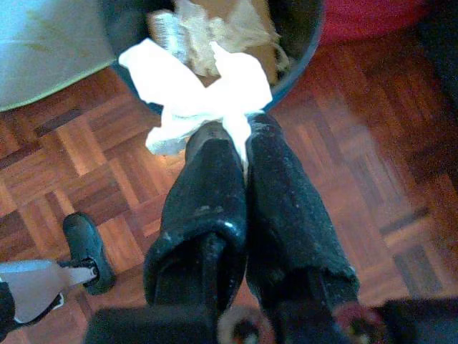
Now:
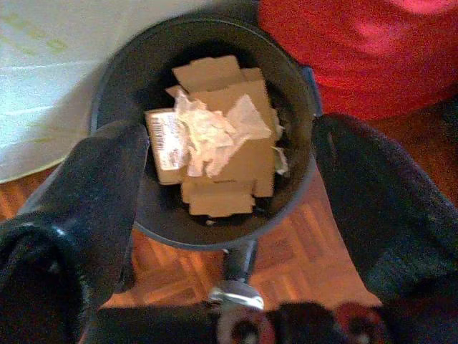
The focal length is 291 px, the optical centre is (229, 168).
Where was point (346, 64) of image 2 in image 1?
out of view
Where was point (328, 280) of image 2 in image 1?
hidden
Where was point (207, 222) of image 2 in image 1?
hidden
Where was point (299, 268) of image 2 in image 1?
hidden
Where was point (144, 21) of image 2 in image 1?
out of view
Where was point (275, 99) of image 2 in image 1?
[274, 1]
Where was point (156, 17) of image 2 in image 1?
out of view
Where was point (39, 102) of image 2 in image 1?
out of view
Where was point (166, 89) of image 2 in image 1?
out of view
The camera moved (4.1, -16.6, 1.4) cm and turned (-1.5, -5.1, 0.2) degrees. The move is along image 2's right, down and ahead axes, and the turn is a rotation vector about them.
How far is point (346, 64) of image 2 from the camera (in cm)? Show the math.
Match in image 1: out of view, so can't triangulate
Depth ~ 28.7 cm
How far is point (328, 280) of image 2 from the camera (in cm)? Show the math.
Match in image 1: hidden, so can't triangulate
Depth ~ 59.9 cm
